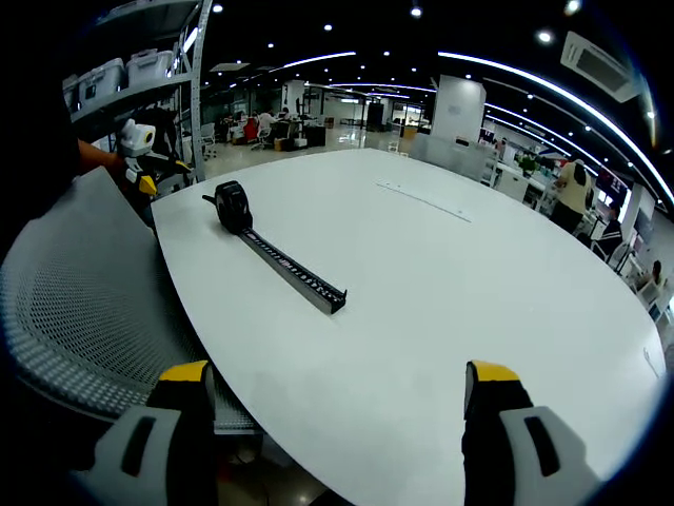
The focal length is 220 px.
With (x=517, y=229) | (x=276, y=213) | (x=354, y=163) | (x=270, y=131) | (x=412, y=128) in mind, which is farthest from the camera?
(x=412, y=128)

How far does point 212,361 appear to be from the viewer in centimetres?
18.7

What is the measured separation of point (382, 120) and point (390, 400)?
6.339 m

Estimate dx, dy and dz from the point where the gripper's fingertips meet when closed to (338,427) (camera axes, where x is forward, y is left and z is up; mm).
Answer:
(25, 5, -81)

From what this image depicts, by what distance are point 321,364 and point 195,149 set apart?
1.197 meters

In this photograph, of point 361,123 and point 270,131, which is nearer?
point 270,131

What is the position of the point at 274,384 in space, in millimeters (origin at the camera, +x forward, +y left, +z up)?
(178, 61, -115)

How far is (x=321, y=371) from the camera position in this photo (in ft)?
0.636

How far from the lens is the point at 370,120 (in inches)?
199.19

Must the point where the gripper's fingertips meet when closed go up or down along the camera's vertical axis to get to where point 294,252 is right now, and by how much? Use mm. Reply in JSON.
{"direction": "up", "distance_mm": 74}

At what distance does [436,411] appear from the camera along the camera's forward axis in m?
0.161

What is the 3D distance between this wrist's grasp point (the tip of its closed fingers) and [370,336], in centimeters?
11.1

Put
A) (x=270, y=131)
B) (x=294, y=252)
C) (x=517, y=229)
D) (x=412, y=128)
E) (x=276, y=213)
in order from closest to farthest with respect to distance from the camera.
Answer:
(x=294, y=252) → (x=276, y=213) → (x=517, y=229) → (x=270, y=131) → (x=412, y=128)

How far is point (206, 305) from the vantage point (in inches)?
9.47

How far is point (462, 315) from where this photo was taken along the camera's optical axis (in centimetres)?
25.8

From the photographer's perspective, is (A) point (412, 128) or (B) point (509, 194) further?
(A) point (412, 128)

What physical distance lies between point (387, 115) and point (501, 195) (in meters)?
5.565

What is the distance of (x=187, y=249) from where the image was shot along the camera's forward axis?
0.327 metres

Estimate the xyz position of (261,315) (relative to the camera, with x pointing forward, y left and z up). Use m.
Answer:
(0.240, 0.090, -0.064)

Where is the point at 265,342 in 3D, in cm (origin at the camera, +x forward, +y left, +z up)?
(21.3, 7.8, -8.6)

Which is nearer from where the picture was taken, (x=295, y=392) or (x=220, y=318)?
(x=295, y=392)

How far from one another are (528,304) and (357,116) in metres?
6.315

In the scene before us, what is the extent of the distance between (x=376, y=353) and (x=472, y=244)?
33.8cm

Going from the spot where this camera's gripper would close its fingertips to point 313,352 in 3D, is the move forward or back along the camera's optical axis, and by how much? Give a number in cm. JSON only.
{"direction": "forward", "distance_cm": 8.4}

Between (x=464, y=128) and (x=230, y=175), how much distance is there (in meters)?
5.152

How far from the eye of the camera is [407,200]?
1.827 ft

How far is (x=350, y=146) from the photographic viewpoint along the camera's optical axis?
4.426m
